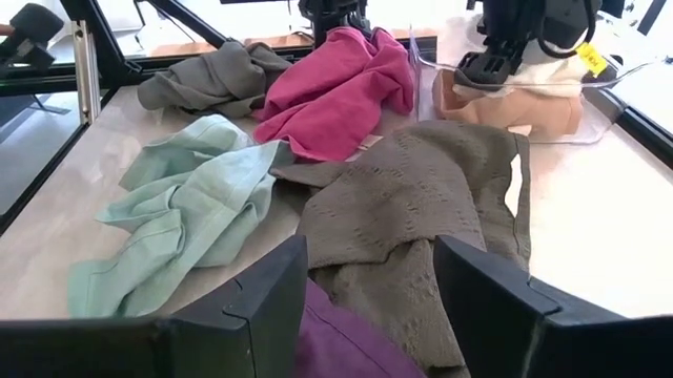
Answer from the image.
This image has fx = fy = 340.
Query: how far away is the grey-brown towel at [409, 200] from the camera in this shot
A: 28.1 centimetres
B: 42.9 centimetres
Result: A: 28.1 centimetres
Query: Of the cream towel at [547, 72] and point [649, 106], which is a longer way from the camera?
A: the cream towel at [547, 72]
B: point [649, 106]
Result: B: point [649, 106]
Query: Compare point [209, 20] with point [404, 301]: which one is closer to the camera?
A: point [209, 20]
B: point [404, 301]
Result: B: point [404, 301]
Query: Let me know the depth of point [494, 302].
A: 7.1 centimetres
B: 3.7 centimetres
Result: A: 7.1 centimetres
